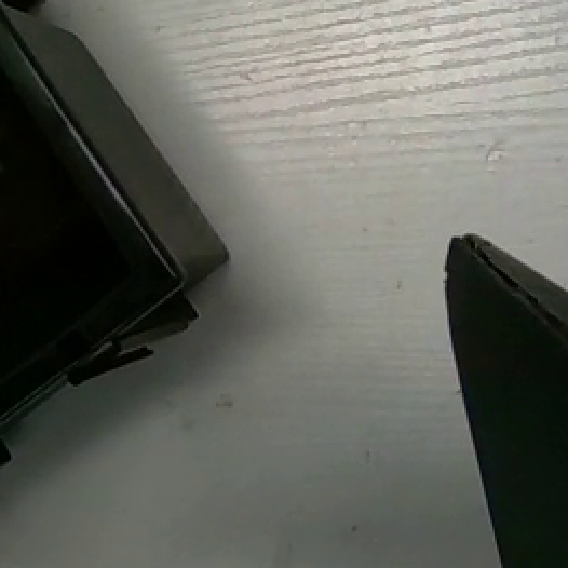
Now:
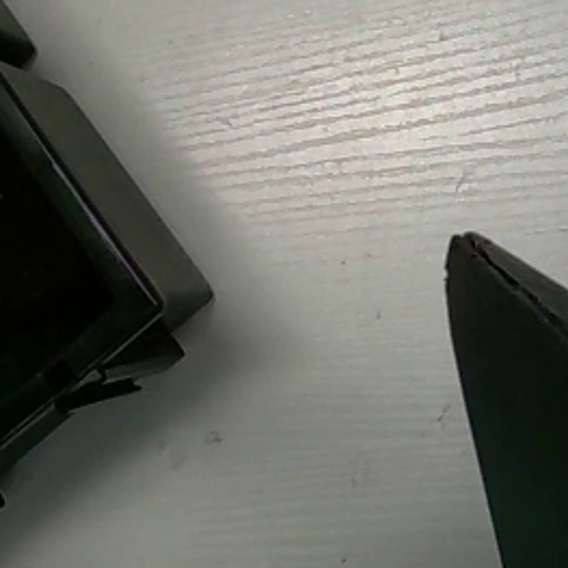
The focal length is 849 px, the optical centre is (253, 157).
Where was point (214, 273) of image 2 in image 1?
[230, 234]
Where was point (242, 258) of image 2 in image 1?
[259, 219]
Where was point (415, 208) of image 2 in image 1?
[442, 175]
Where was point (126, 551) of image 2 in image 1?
[133, 510]
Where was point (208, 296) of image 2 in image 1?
[223, 258]
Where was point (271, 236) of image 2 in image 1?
[289, 198]
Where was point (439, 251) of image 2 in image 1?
[465, 221]
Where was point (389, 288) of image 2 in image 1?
[412, 257]
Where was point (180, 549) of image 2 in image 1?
[188, 510]
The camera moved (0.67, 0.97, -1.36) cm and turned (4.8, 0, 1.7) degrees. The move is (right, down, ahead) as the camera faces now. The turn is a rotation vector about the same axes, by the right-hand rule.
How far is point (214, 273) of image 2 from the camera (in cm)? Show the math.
Match in image 1: (230, 234)
Lens distortion: small
With the camera's turn undone = (230, 234) rotated by (-4.8, 0, -1.7) degrees = (233, 307)
Parallax in y = 307 − 273 = 34 px
Pixels from centre = 307 − 157 = 150 px
Depth = (focal length × move down − pixels from centre × move ahead) ÷ parallax = (849 × 0.97 − 150 × (-1.36)) ÷ 34 = (823.53 − (-204)) ÷ 34 = 1027.53 ÷ 34 = 30.2 cm
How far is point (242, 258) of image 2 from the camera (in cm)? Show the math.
Match in image 1: (259, 219)
Lens distortion: small
With the camera's turn undone = (259, 219) rotated by (-4.8, 0, -1.7) degrees = (262, 291)
Parallax in y = 291 − 258 = 33 px
Pixels from centre = 291 − 157 = 134 px
Depth = (focal length × move down − pixels from centre × move ahead) ÷ parallax = (849 × 0.97 − 134 × (-1.36)) ÷ 33 = (823.53 − (-182.24)) ÷ 33 = 1005.77 ÷ 33 = 30.5 cm
